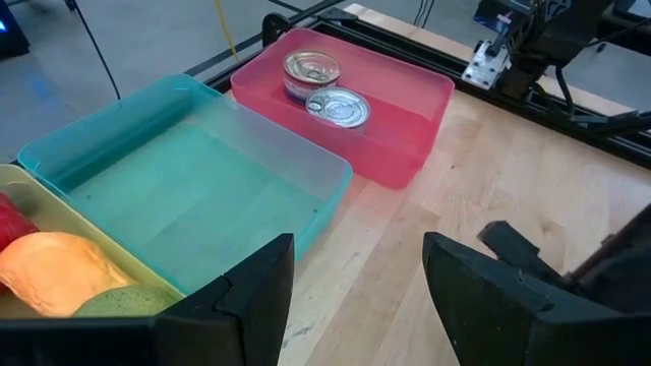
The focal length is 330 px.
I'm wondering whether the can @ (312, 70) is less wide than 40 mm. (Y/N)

N

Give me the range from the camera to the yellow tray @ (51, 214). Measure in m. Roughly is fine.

roughly 0.27 m

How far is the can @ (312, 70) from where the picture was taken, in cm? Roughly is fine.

roughly 47 cm

